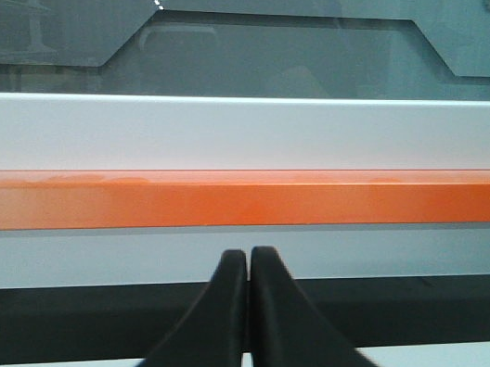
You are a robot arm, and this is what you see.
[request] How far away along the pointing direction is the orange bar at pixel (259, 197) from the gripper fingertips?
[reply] ~9 cm
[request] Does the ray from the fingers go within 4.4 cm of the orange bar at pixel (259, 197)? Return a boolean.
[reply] true
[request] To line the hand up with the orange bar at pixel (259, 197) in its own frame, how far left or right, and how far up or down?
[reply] right by 1 cm / down by 2 cm
